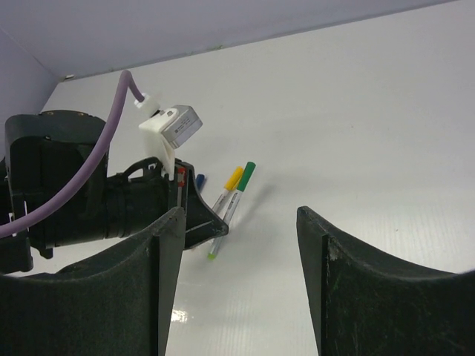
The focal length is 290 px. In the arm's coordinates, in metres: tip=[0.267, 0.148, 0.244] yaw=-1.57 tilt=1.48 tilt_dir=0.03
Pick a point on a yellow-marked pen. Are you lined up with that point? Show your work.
Yellow-marked pen: pixel (231, 185)
Spot straight below the gripper: (310, 299)
Error right in the picture ≈ -0.093 m
Error up in the picture ≈ 0.167 m
Picture right, in the arm's axes = (cos(yaw), sin(yaw)) = (cos(-1.57), sin(-1.57)) = (0.001, -1.000)
Picture up, in the arm's axes = (-sin(yaw), cos(yaw)) = (1.000, 0.001)
Move = error right × picture right + error up × picture up = -0.093 × (0.001, -1.000) + 0.167 × (1.000, 0.001) = (0.167, 0.093) m
Goal = tip + move = (0.267, 0.148) + (0.167, 0.093) = (0.434, 0.241) m
Distance to move = √(0.167² + 0.093²) = 0.191 m
Lined up (within 0.02 m)? 0.191 ≥ 0.02, so no
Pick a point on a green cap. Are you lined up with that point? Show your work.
Green cap: pixel (249, 168)
Spot straight below the gripper: (310, 299)
Error right in the picture ≈ -0.065 m
Error up in the picture ≈ 0.192 m
Picture right, in the arm's axes = (cos(yaw), sin(yaw)) = (cos(-1.57), sin(-1.57)) = (0.001, -1.000)
Picture up, in the arm's axes = (-sin(yaw), cos(yaw)) = (1.000, 0.001)
Move = error right × picture right + error up × picture up = -0.065 × (0.001, -1.000) + 0.192 × (1.000, 0.001) = (0.192, 0.065) m
Goal = tip + move = (0.267, 0.148) + (0.192, 0.065) = (0.459, 0.213) m
Distance to move = √(0.192² + 0.065²) = 0.203 m
Lined up (within 0.02 m)? 0.203 ≥ 0.02, so no
